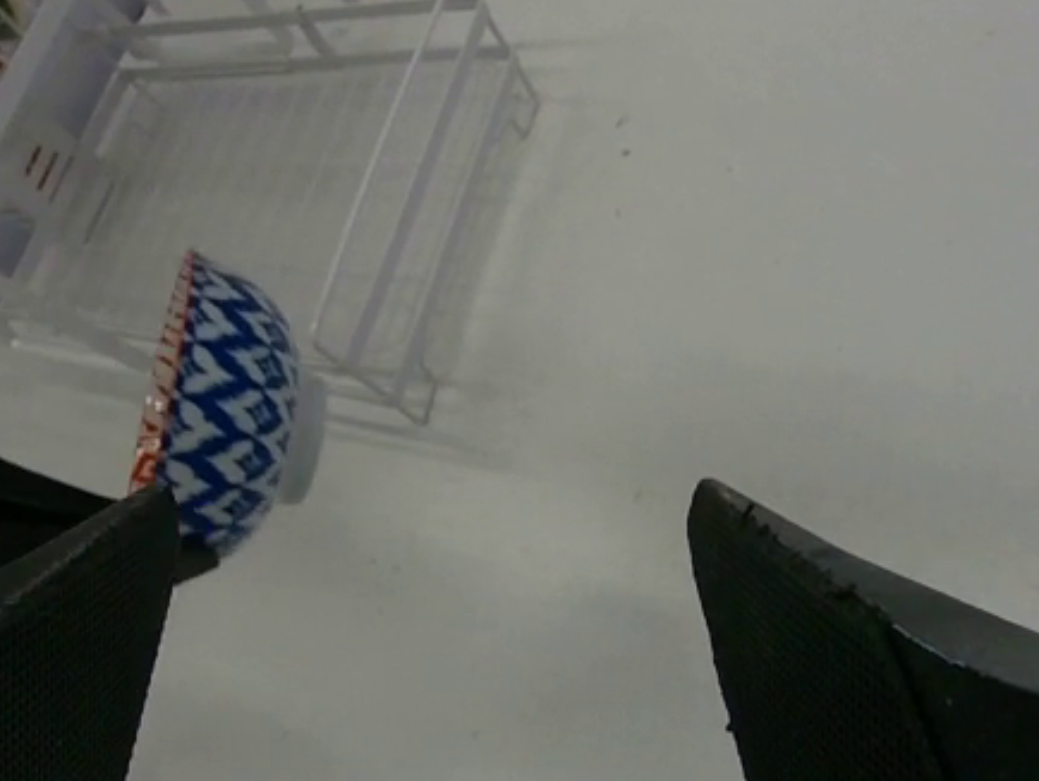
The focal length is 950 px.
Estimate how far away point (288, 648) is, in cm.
59.0
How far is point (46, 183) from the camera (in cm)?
79.5
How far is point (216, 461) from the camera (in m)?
0.28
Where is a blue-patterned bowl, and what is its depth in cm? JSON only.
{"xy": [228, 432], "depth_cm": 28.7}
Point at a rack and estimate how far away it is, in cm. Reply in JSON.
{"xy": [305, 142], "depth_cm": 76.3}
